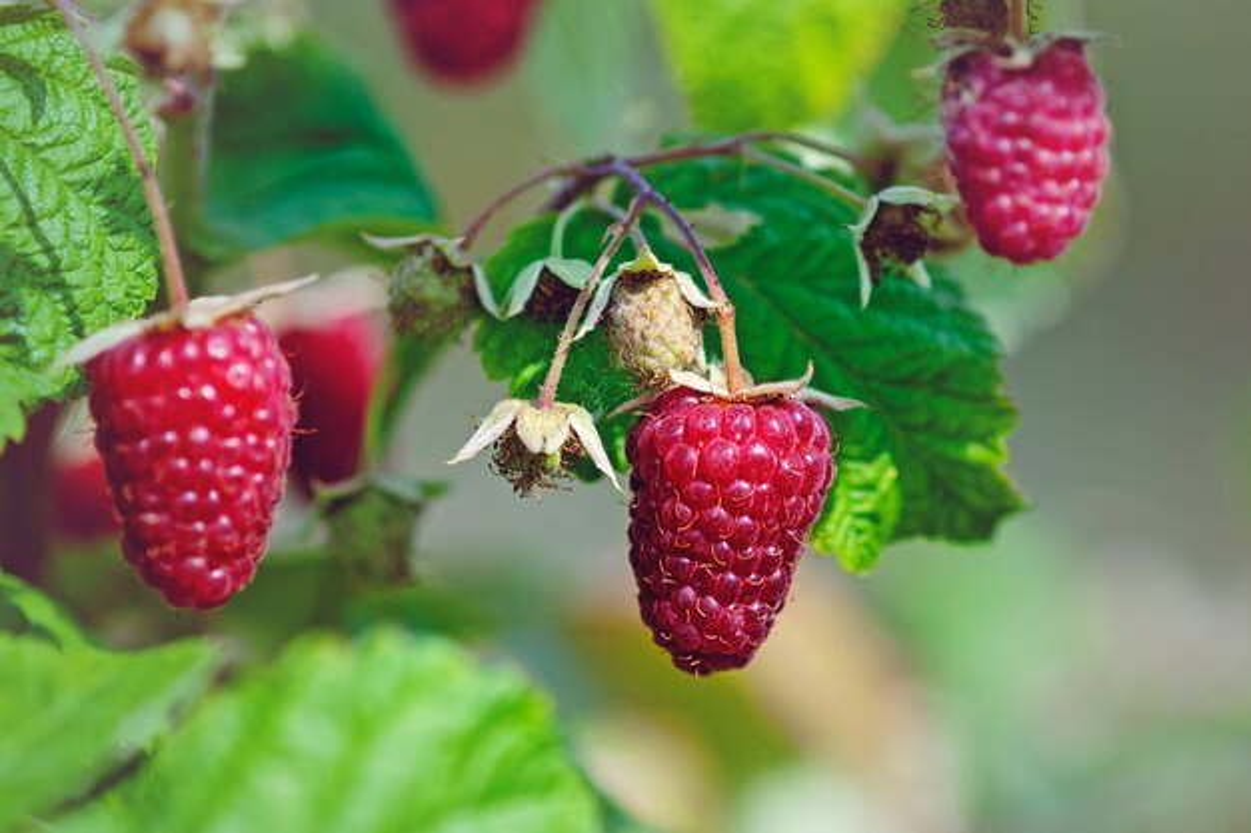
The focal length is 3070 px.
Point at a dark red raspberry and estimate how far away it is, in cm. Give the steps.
Location: (194, 452)
Edge pixels: (194, 330), (194, 606)
Apparent size = 606 - 330 = 276 px
True size ~ 2.4 cm
Depth = focal length * true size / apparent size = 3070 * 2.4 / 276 = 26.7 cm
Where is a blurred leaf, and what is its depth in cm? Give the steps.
Location: (848, 348)
Edge pixels: (536, 220), (1020, 500)
Apparent size = sqrt((1020 - 536)**2 + (500 - 220)**2) = 559 px
True size ~ 5.6 cm
Depth = focal length * true size / apparent size = 3070 * 5.6 / 559 = 30.8 cm
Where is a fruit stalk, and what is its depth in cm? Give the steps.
Location: (676, 154)
Edge pixels: (464, 230), (876, 162)
Apparent size = sqrt((876 - 464)**2 + (230 - 162)**2) = 418 px
True size ~ 4.1 cm
Depth = focal length * true size / apparent size = 3070 * 4.1 / 418 = 30.1 cm
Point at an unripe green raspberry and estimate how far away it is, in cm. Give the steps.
Location: (652, 326)
Edge pixels: (634, 272), (668, 382)
Apparent size = sqrt((668 - 634)**2 + (382 - 272)**2) = 115 px
True size ~ 1.1 cm
Depth = focal length * true size / apparent size = 3070 * 1.1 / 115 = 29.4 cm
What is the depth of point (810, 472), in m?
0.283
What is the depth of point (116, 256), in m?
0.279
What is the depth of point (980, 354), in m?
0.310
